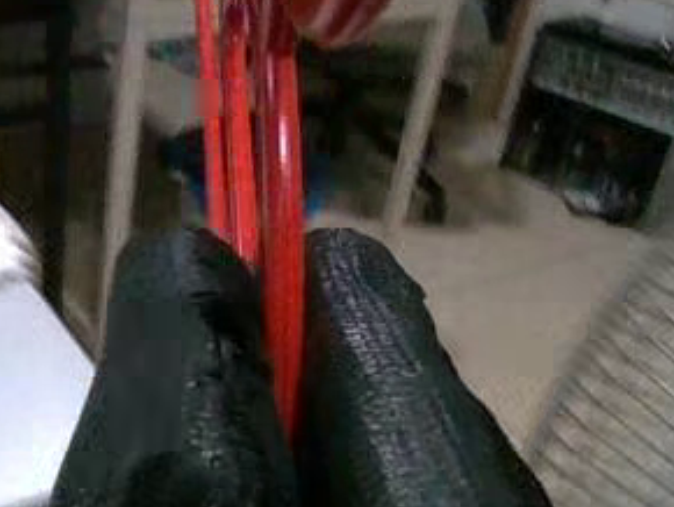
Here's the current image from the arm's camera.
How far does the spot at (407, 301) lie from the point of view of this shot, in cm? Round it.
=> 8 centimeters
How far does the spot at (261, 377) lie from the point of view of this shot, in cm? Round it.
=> 7 centimeters
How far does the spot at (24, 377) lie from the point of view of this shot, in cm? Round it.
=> 34 centimeters
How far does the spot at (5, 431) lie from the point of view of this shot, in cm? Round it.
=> 32 centimeters
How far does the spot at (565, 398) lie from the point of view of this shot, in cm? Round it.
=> 37 centimeters
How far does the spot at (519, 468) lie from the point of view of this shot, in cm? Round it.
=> 7 centimeters
